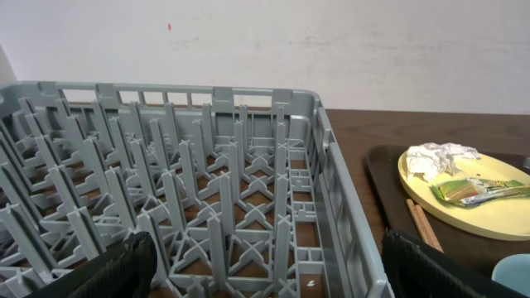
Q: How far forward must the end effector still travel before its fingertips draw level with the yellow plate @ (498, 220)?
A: ~18.2cm
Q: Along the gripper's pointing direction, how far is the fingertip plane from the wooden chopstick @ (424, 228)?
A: ~16.5cm
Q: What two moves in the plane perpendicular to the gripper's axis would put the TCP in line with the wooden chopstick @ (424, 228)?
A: Right: 18.1cm; down: 14.4cm
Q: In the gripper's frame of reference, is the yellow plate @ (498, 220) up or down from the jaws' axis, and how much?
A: Down: 14.7cm
